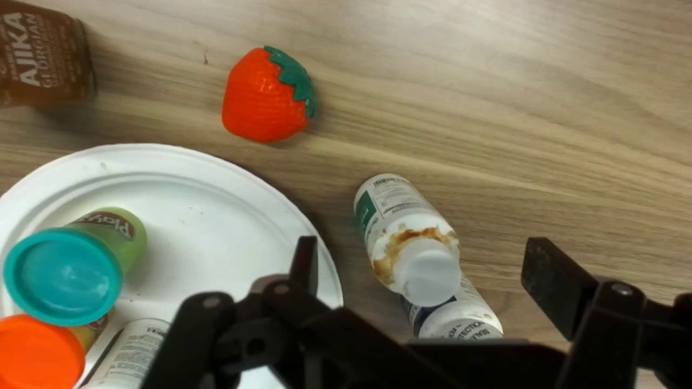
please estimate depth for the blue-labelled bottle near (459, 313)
207 millimetres
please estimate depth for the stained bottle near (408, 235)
176 millimetres
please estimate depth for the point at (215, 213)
241 millimetres
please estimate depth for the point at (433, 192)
255 millimetres
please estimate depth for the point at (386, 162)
246 millimetres
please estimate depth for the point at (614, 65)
240 millimetres
